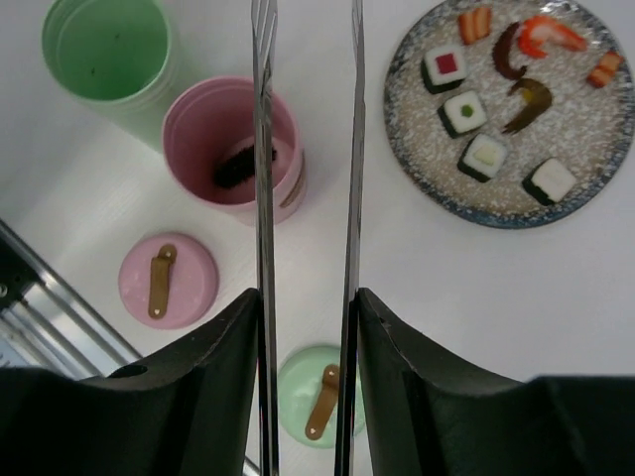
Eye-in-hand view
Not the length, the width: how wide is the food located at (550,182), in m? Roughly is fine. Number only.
0.04
